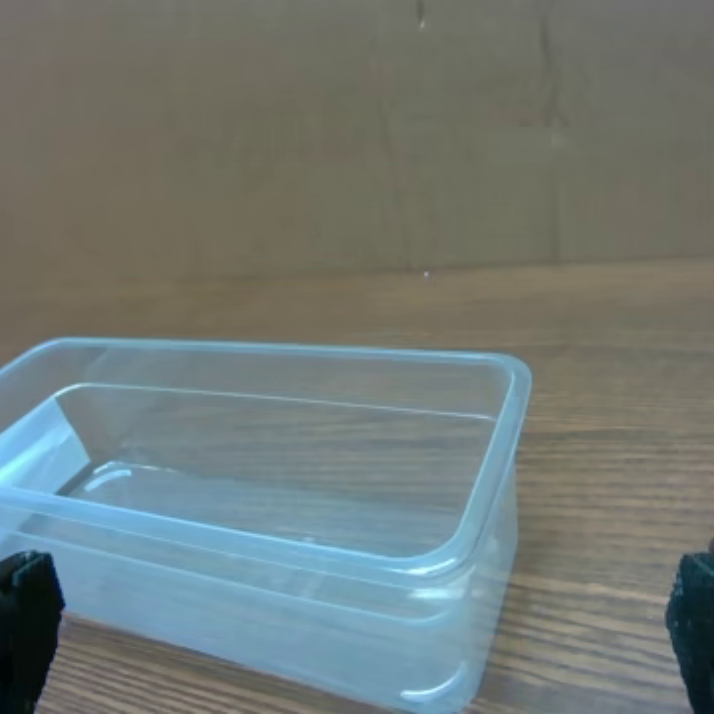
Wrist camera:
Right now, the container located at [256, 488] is 0.321 m from the gripper tips.
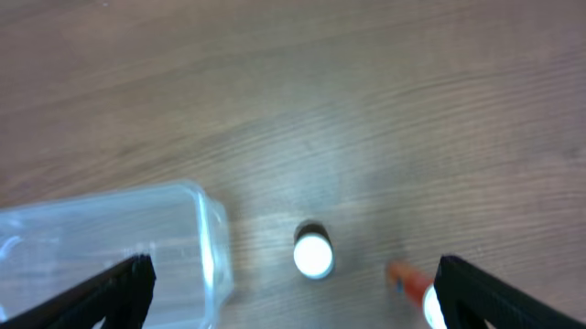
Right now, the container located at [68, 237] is 0.386 m from the gripper tips.
